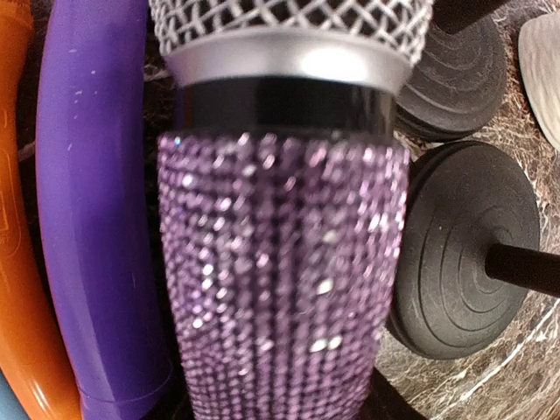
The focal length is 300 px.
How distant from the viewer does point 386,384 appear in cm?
6.9

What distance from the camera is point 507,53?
0.13m

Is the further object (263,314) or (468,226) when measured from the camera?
(468,226)

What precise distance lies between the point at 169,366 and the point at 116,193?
5.8 centimetres

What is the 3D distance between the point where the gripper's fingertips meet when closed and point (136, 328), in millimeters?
49

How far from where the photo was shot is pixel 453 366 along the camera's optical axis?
0.14m

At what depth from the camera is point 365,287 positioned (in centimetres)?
5.3

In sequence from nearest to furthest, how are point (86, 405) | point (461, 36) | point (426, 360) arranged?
point (86, 405)
point (461, 36)
point (426, 360)

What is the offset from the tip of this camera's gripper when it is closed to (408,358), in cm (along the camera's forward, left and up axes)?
(4.0, -6.8, -2.2)

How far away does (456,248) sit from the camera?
0.11 m

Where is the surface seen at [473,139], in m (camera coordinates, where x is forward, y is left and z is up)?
(0.129, -0.105, 0.037)

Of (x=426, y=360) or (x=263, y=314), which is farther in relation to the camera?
(x=426, y=360)

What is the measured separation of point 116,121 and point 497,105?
161 millimetres

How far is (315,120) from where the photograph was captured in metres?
0.05

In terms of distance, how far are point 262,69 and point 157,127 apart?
0.08m

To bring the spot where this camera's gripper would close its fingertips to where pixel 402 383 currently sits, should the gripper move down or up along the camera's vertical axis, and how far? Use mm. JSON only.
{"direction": "down", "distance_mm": 39}

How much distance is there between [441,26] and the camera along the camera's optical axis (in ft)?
0.32

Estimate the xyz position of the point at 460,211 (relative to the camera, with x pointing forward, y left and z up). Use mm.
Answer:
(109, -79, 0)

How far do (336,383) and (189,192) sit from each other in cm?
4.9

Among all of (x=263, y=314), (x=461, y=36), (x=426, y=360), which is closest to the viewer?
(x=263, y=314)

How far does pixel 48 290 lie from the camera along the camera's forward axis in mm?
104

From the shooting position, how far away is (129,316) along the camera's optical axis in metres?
0.08

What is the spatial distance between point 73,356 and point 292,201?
8.5 centimetres

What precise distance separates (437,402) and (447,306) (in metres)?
0.09

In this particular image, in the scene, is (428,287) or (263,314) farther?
(428,287)

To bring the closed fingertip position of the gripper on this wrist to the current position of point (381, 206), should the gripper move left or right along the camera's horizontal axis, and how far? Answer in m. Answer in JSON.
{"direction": "right", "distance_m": 0.017}

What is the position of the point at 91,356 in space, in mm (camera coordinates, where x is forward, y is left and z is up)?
(70, 54, -43)
